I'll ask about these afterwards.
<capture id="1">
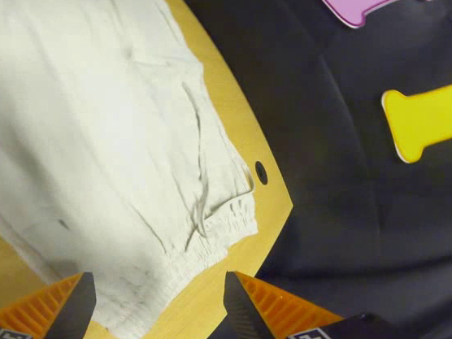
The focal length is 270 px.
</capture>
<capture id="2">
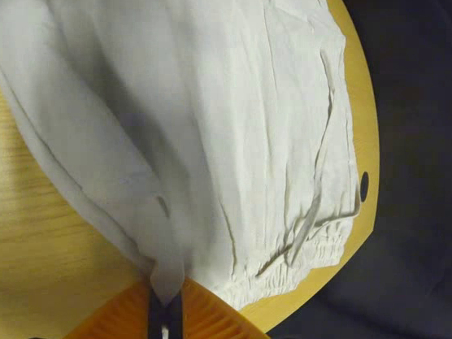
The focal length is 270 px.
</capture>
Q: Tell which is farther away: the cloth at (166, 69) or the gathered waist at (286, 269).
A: The gathered waist.
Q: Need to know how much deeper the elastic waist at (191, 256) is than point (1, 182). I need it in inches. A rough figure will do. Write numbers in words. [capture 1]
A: Five inches.
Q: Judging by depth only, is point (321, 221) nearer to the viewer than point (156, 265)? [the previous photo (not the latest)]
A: Nope.
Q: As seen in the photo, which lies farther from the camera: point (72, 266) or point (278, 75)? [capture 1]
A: Point (278, 75).
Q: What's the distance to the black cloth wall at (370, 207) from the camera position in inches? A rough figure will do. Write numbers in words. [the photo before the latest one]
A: Twenty-two inches.
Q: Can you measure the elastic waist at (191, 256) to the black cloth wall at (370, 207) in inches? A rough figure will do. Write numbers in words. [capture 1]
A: Twenty inches.
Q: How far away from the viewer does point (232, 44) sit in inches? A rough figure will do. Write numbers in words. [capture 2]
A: Six inches.
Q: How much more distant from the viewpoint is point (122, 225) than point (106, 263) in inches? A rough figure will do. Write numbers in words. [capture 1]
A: One inch.
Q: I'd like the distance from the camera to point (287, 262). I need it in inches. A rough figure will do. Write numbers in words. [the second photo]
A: Eight inches.
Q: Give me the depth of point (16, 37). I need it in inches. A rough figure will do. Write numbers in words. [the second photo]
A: Three inches.
